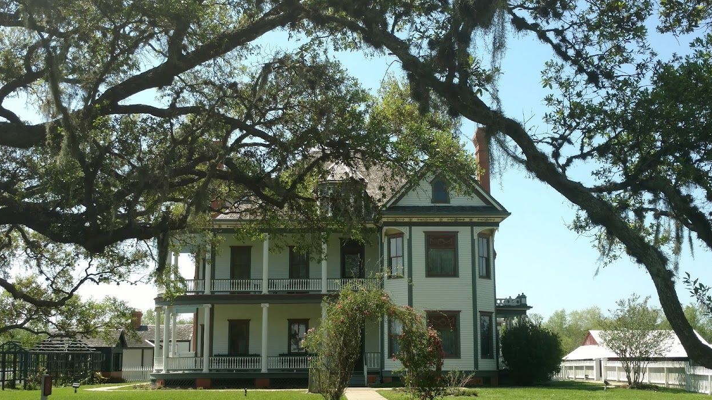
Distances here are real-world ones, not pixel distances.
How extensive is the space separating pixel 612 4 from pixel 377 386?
2160 centimetres

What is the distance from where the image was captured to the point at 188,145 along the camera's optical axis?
13.5 metres

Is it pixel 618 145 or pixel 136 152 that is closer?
pixel 618 145

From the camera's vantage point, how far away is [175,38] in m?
11.5

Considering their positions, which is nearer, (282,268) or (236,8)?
(236,8)

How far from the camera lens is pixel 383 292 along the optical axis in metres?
19.5

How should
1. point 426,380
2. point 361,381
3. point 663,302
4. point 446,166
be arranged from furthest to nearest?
point 361,381 → point 426,380 → point 446,166 → point 663,302

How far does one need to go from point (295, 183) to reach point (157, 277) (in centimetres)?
337

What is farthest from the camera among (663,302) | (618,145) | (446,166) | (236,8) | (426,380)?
(426,380)

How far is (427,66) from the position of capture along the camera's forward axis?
9201mm

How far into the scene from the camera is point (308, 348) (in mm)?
20395

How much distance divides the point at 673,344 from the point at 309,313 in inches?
712

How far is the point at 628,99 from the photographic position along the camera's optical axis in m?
9.55

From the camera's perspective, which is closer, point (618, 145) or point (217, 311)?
point (618, 145)

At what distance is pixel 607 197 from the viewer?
8845mm

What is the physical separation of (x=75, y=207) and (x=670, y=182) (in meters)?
8.90

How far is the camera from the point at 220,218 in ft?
105

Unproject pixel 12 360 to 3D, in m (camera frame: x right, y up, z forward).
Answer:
(-15.99, -7.48, 35.87)

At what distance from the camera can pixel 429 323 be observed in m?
30.0

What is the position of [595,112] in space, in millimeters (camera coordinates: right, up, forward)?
(2866, 1043, 9342)

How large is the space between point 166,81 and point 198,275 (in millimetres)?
21694

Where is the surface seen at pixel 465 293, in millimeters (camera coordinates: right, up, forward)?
(4319, -3721, 30694)

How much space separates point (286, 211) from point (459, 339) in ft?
55.2
